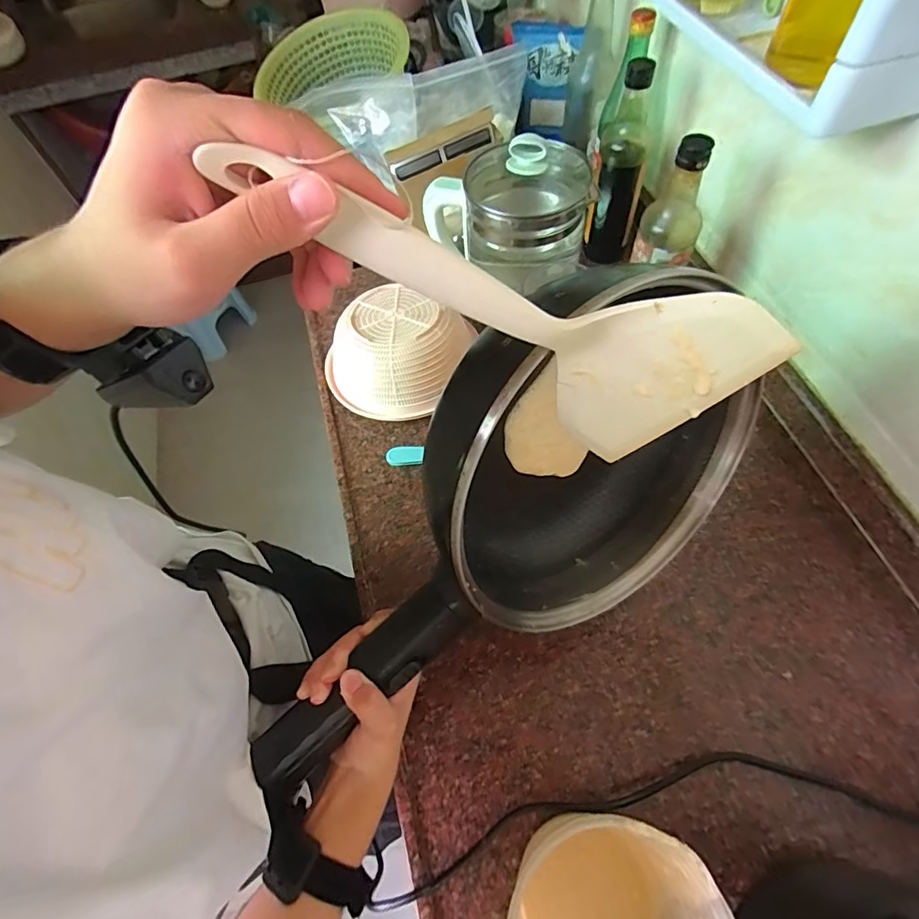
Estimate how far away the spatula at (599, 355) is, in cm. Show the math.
Edges: (195, 165), (798, 352)
True size ~ 27.5 cm
Apparent size = sqrt((798 - 195)**2 + (352 - 165)**2) = 631 px
Focal length ~ 500 px
Distance from the camera = focal length * true size / apparent size = 500 * 27.5 / 631 = 21.8 cm
